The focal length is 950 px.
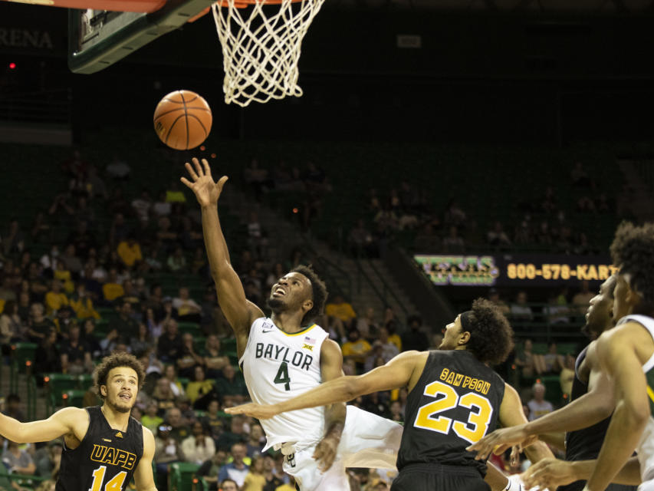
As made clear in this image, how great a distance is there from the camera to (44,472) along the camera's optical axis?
10306 mm

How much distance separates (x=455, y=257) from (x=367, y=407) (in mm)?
6453

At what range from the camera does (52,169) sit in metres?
19.0

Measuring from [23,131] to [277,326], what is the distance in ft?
51.1

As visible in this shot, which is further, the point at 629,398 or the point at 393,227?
the point at 393,227

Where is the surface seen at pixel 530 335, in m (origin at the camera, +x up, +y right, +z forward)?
(-1.60, 3.61, 16.94)

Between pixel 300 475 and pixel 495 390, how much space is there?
1.45m

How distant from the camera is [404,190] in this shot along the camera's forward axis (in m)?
21.0

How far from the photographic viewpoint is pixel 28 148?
19.4 metres

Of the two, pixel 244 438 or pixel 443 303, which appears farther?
pixel 443 303

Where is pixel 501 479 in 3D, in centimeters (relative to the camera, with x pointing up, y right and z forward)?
(-133, 100, 543)

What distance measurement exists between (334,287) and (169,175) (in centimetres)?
498

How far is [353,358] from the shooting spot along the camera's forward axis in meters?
14.2

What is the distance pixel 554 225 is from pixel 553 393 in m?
7.02

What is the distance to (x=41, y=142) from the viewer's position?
20222mm

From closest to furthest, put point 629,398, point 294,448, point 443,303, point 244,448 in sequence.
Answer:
1. point 629,398
2. point 294,448
3. point 244,448
4. point 443,303

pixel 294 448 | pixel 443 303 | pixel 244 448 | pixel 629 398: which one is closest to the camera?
pixel 629 398

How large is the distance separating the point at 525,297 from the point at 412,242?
8.47ft

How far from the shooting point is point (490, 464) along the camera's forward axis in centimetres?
547

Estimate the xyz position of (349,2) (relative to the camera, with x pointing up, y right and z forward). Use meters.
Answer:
(6.04, 0.55, 23.69)

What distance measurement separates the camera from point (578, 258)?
1893cm

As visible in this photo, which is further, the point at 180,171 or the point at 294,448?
the point at 180,171

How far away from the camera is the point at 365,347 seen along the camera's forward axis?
47.3 feet
